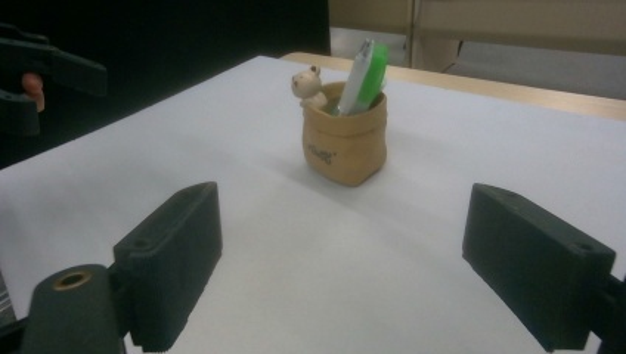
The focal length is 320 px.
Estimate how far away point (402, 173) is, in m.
0.318
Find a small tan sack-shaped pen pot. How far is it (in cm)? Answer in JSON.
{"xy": [344, 139], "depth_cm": 27.8}
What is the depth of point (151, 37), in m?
0.843
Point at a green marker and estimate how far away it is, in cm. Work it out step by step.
Location: (375, 73)
Endpoints: (353, 112), (379, 43)
Size in pixels = √((379 - 353)² + (112 - 43)²) = 74 px
Actual size ≈ 5.6 cm
Distance = focal length × actual size / size in pixels = 320 × 5.6 / 74 = 24.2 cm
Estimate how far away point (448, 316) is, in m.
0.202
